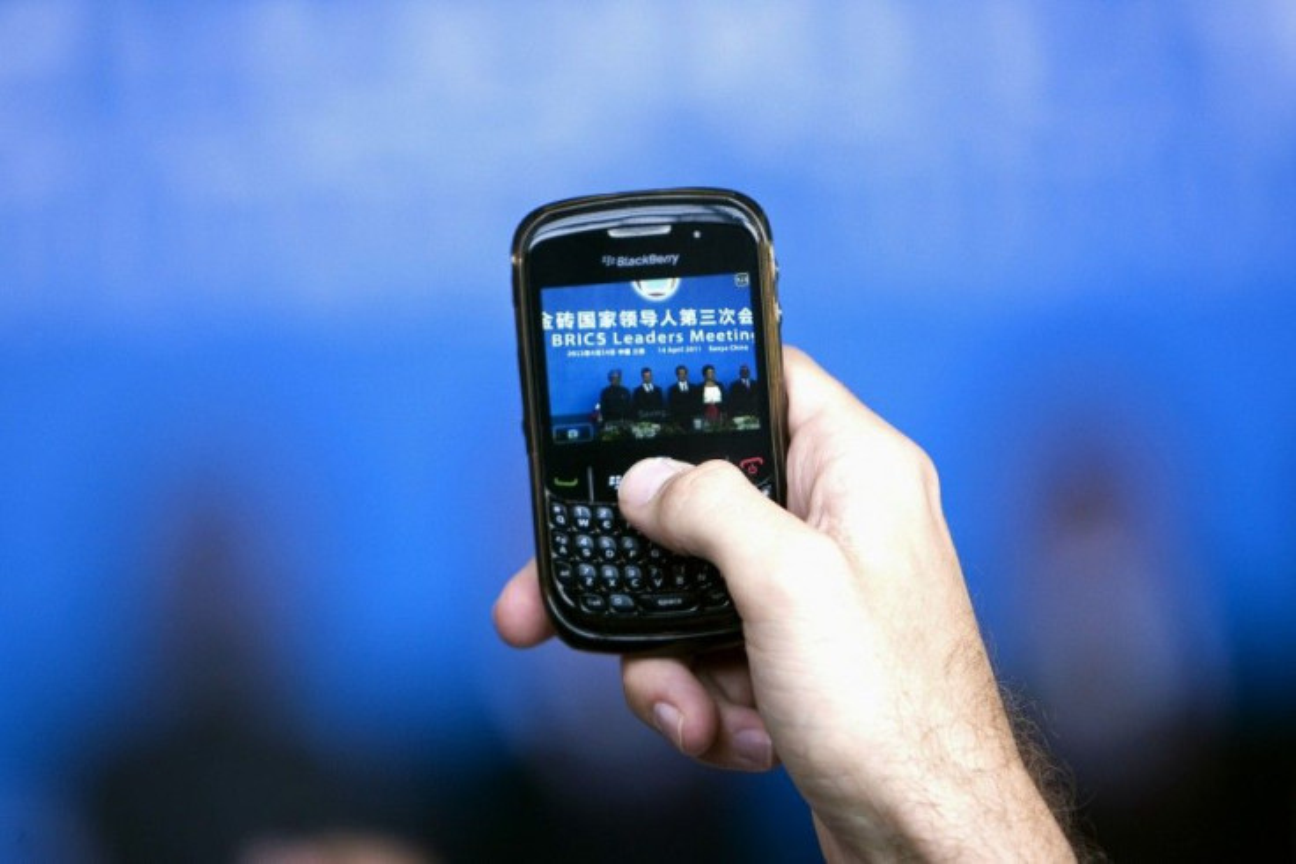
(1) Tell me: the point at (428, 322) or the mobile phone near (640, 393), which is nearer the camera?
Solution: the mobile phone near (640, 393)
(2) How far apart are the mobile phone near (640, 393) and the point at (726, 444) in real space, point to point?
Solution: 24 millimeters
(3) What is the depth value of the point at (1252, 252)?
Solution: 573 millimeters
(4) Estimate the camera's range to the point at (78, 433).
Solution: 538 millimeters
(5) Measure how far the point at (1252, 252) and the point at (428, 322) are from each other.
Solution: 248 millimeters
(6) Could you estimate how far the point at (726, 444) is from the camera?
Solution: 449 millimeters
